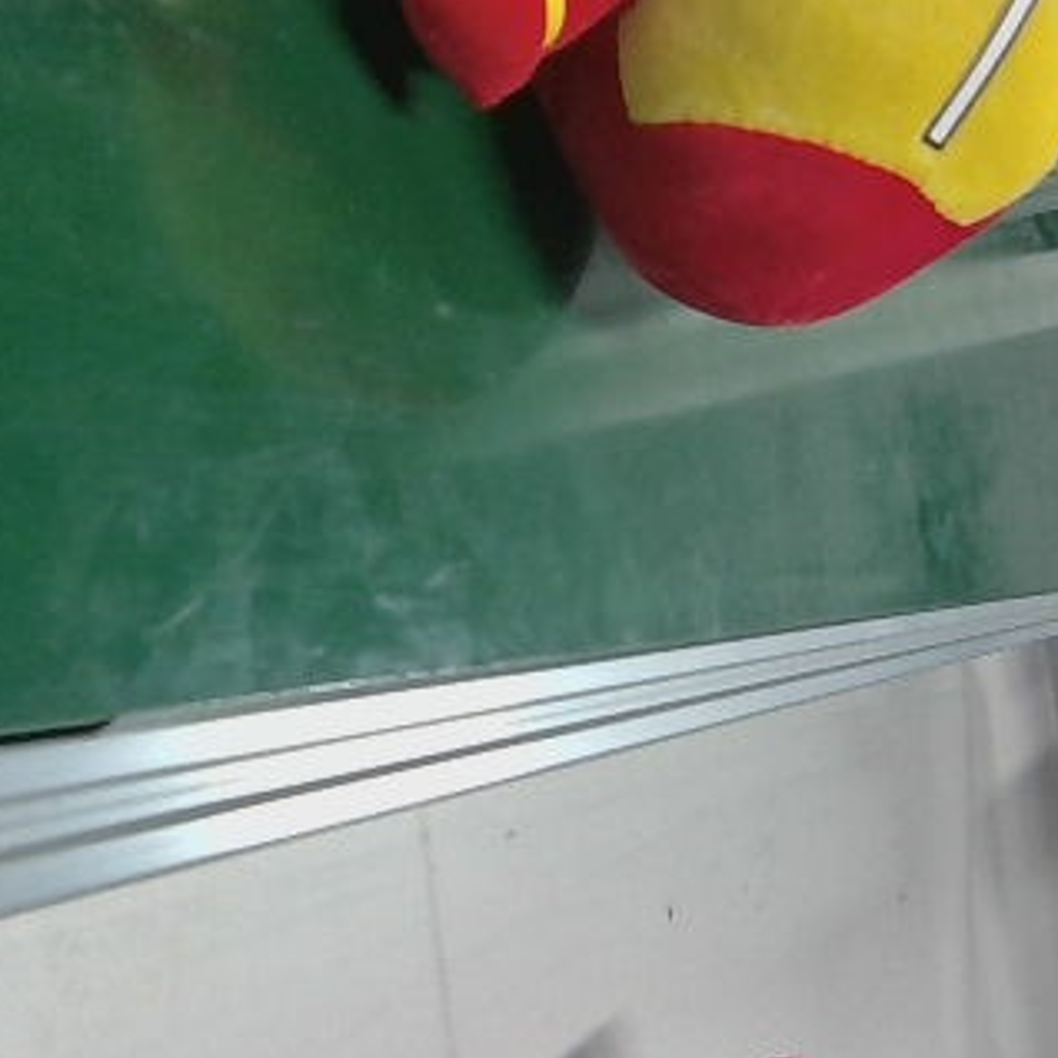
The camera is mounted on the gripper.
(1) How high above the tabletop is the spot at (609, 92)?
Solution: Its height is 30mm.
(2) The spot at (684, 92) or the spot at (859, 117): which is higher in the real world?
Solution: It's the spot at (859, 117).
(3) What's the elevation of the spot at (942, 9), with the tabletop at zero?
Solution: It's 87mm up.
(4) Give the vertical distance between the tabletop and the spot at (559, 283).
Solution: It's 0mm up.
